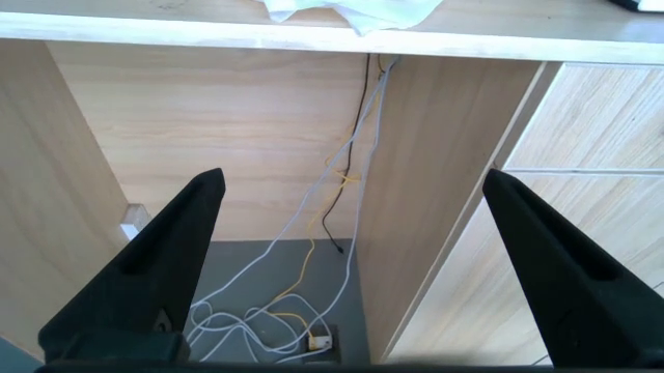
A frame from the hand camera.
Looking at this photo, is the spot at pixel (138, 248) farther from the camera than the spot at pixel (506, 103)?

No.

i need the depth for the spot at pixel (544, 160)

Approx. 370 millimetres.

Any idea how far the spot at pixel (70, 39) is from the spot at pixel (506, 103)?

Approx. 392 millimetres.

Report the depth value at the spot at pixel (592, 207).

Approx. 441 millimetres.

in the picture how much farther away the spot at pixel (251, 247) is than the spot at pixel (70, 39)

Approx. 973 millimetres.

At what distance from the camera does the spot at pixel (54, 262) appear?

Approx. 753 millimetres.

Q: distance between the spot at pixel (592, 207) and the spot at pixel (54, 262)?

Approx. 986 millimetres.

